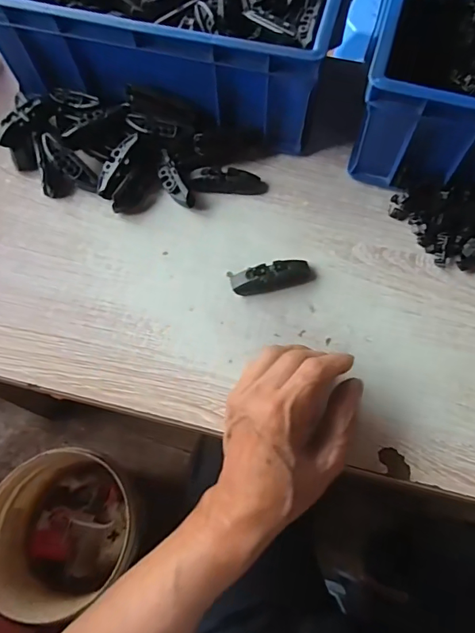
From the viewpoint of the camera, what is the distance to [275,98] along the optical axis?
16.23 inches

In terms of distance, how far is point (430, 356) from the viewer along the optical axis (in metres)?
0.393

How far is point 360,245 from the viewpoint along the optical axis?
1.417 ft

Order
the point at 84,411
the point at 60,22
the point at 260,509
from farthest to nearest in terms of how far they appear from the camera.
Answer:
the point at 84,411 → the point at 60,22 → the point at 260,509

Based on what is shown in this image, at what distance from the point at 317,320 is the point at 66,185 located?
0.281 m

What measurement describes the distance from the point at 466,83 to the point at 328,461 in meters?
0.375

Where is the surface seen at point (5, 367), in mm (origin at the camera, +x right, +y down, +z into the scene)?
(-192, 41, 390)

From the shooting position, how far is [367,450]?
36.5 cm

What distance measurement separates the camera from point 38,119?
1.513 ft

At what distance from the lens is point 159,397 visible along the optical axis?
0.385 meters

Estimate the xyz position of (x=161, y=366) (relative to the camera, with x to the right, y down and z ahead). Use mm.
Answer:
(-64, 41, 396)

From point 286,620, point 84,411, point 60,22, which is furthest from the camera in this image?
point 84,411

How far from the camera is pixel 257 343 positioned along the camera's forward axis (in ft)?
1.312

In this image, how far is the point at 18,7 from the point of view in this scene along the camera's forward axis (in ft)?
1.246

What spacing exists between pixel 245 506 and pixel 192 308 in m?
0.173

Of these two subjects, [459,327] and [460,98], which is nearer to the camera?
[460,98]

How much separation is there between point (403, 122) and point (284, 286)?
0.580 ft

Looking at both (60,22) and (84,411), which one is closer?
(60,22)

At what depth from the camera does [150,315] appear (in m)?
0.412

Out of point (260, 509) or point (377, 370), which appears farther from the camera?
point (377, 370)

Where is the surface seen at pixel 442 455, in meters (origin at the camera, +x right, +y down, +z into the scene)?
(0.162, 0.108, 0.362)

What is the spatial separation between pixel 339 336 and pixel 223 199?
178 millimetres

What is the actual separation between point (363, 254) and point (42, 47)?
1.213 ft
